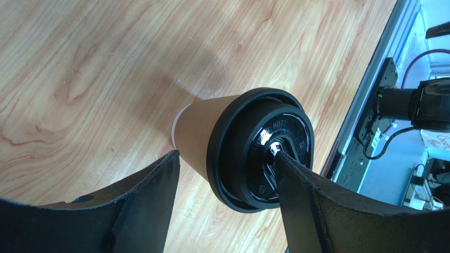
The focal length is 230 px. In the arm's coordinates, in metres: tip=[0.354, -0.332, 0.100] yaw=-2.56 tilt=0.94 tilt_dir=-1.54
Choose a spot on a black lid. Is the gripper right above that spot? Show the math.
Black lid: pixel (263, 127)
Where the gripper would land: (227, 157)
Error right in the image: about 0.007 m
Error up in the image: about 0.022 m
Image right, in the arm's axes = (cos(yaw), sin(yaw)) = (cos(-2.56), sin(-2.56)) = (-0.836, -0.549)
Image up, in the arm's axes = (-sin(yaw), cos(yaw)) = (0.549, -0.836)
Move = error right * image right + error up * image up = 0.007 * (-0.836, -0.549) + 0.022 * (0.549, -0.836) = (0.006, -0.022) m
New position = tip + move = (0.354, -0.332) + (0.006, -0.022) = (0.360, -0.354) m
Distance to move = sqrt(0.006^2 + (-0.022)^2) = 0.023 m
Lined up (within 0.02 m)? 0.023 >= 0.02, so no
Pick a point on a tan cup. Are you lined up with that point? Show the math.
Tan cup: pixel (197, 117)
Where the gripper would land: (227, 157)
Error right in the image: about -0.004 m
Error up in the image: about 0.024 m
Image right, in the arm's axes = (cos(yaw), sin(yaw)) = (cos(-2.56), sin(-2.56)) = (-0.836, -0.549)
Image up, in the arm's axes = (-sin(yaw), cos(yaw)) = (0.549, -0.836)
Move = error right * image right + error up * image up = -0.004 * (-0.836, -0.549) + 0.024 * (0.549, -0.836) = (0.017, -0.018) m
New position = tip + move = (0.354, -0.332) + (0.017, -0.018) = (0.371, -0.350) m
Distance to move = sqrt(0.017^2 + (-0.018)^2) = 0.025 m
Lined up (within 0.02 m)? 0.025 >= 0.02, so no
